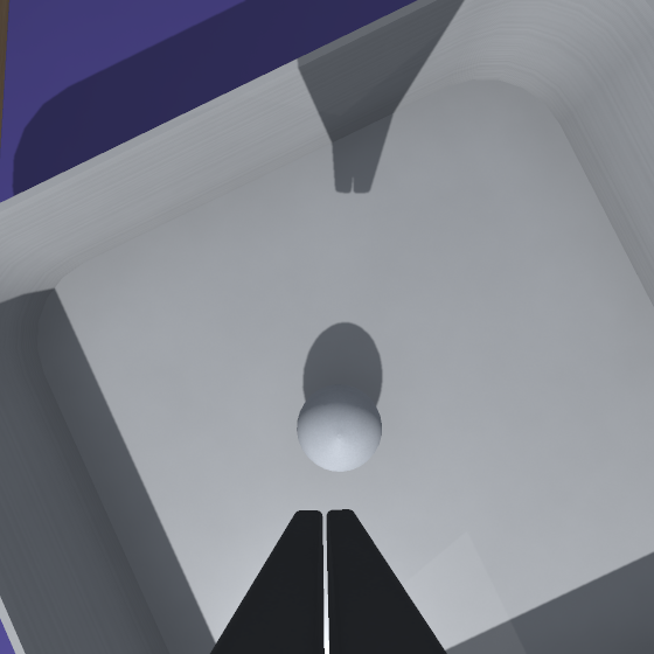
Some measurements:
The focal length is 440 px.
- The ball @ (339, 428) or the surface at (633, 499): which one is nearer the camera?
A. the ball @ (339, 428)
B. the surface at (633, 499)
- A
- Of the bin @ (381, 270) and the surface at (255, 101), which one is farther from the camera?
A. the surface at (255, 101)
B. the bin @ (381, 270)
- B
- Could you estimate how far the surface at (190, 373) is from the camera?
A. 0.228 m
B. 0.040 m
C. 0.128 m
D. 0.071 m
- A
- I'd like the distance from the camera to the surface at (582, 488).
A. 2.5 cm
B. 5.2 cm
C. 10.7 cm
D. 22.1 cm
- D
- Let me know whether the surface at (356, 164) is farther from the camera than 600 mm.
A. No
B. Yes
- A
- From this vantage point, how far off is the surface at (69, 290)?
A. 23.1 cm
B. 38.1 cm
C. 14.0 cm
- A
